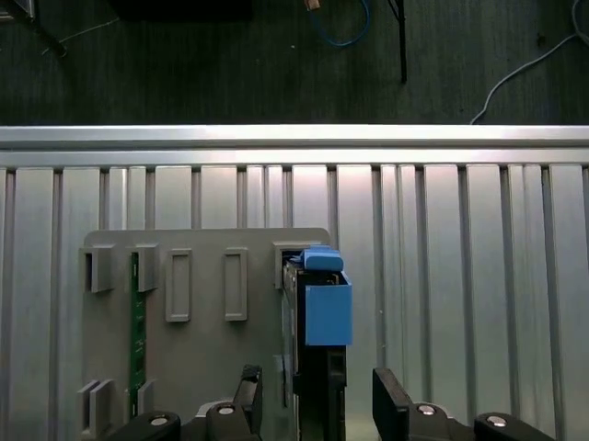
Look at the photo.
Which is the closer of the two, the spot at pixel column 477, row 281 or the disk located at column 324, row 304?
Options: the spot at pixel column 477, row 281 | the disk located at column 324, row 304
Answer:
the disk located at column 324, row 304
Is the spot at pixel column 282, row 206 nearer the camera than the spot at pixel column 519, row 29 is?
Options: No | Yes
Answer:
Yes
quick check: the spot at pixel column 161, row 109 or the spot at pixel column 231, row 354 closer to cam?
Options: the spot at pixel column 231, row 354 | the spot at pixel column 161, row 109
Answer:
the spot at pixel column 231, row 354
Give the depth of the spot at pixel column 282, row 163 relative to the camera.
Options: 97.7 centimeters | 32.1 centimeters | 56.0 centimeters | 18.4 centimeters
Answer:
32.1 centimeters
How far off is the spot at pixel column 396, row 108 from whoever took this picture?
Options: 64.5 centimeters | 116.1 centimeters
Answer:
116.1 centimeters
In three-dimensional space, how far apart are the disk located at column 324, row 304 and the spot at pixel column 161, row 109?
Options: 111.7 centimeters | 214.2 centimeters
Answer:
111.7 centimeters
